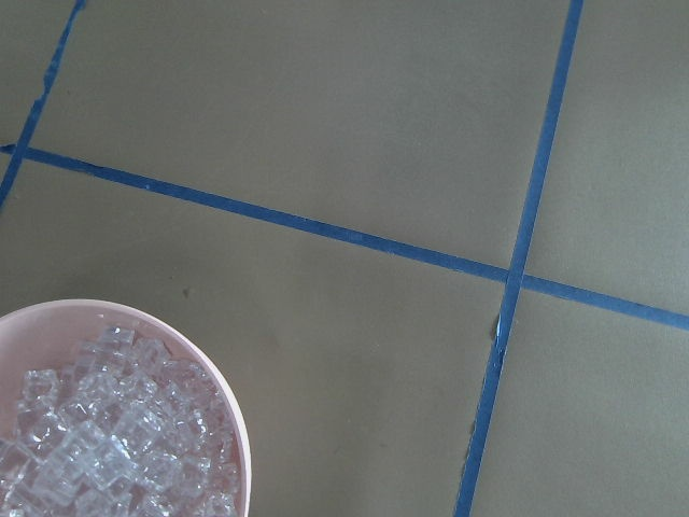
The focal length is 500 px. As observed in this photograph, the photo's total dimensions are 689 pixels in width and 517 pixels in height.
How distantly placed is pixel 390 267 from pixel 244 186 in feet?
0.424

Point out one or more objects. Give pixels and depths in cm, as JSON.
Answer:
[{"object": "ice", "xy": [102, 432], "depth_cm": 31.4}]

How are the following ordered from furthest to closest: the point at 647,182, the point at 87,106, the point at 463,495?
1. the point at 87,106
2. the point at 647,182
3. the point at 463,495

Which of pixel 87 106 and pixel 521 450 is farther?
pixel 87 106

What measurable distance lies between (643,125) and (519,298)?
0.167 metres

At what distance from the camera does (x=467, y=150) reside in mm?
384

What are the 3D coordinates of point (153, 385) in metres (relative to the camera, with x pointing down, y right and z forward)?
(0.083, -0.125, 0.324)

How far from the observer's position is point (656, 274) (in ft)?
1.184

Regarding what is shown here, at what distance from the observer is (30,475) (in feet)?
1.023

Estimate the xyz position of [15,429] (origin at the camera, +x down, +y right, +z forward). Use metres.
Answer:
(0.113, -0.217, 0.325)

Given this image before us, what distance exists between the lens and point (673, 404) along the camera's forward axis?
1.134 ft

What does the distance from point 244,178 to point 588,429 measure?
12.20 inches

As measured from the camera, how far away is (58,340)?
32.0cm

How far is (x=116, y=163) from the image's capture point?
0.397m

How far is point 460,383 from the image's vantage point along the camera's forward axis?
1.163ft

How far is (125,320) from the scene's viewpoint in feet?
0.997

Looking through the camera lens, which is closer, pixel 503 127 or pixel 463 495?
pixel 463 495

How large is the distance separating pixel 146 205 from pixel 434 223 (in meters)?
0.223
